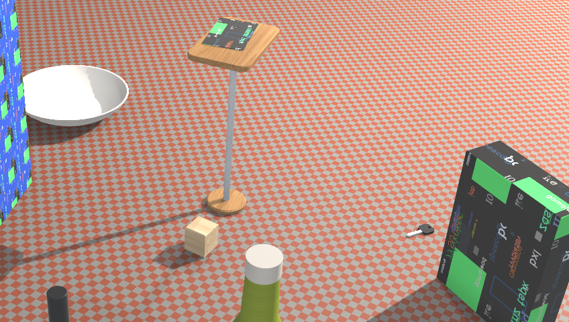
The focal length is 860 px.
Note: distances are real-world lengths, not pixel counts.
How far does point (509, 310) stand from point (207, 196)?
45.1cm

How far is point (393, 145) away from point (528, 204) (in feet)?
1.526

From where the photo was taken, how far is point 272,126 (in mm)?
1438

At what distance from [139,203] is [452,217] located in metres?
0.442

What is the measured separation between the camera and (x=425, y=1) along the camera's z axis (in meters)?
1.956

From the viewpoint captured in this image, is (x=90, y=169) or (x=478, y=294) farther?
(x=90, y=169)

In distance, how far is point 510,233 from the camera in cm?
100.6

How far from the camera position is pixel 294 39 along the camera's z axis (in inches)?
67.98

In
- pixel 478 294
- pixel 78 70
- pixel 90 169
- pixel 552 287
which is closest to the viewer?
pixel 552 287

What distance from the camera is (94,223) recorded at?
118.4 centimetres

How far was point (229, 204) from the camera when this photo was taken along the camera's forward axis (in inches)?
48.46

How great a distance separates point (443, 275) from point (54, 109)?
69.5 cm

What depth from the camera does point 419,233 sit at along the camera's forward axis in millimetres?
1221

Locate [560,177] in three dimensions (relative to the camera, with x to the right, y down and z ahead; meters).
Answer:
(0.441, 0.026, 1.380)

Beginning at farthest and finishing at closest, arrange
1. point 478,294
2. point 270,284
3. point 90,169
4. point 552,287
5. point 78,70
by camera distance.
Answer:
point 78,70 → point 90,169 → point 478,294 → point 552,287 → point 270,284

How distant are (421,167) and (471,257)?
31.5 cm

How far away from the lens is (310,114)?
1482 millimetres

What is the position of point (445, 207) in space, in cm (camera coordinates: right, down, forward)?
(23.9, 6.9, 128.3)

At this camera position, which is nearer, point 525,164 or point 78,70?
point 525,164

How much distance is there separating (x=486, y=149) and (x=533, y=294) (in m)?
0.179

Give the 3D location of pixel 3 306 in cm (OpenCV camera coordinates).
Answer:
(-33.7, 17.5, 103.5)

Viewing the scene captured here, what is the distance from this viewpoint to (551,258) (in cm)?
97.0

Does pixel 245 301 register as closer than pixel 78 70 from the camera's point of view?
Yes
